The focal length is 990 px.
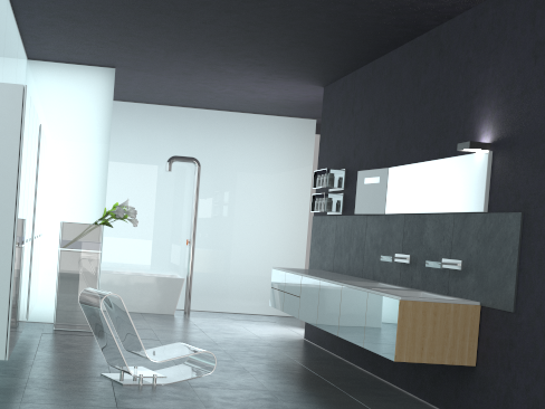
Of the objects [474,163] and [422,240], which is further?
[422,240]

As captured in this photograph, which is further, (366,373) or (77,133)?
(77,133)

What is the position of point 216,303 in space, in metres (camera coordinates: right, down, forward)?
(-1.06, 1.86, 18.53)

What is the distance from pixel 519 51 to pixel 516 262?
176 centimetres

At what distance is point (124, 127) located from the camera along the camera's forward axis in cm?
1826

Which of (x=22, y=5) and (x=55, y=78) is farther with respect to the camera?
(x=55, y=78)

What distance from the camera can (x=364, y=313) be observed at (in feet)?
31.0

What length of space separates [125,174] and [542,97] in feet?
37.4

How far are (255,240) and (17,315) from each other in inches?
401

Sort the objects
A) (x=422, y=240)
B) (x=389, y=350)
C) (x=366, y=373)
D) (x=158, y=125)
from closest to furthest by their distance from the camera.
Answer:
(x=389, y=350) → (x=422, y=240) → (x=366, y=373) → (x=158, y=125)

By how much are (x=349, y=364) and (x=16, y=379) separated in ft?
15.1

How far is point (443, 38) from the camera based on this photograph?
33.4ft

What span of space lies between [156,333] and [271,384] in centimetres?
430

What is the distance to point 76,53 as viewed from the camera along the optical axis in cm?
1347

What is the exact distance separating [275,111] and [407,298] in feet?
33.2

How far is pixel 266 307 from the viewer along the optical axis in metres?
18.7

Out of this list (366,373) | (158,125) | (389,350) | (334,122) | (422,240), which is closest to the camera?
(389,350)

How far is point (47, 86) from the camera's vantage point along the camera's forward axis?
561 inches

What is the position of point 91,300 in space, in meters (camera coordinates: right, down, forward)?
(-1.74, 0.91, 9.36)

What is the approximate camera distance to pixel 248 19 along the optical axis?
1066cm

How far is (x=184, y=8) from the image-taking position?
1032cm

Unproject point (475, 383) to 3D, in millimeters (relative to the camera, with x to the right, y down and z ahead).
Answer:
(1760, 1561, 8630)

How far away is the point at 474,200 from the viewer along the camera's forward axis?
29.3ft
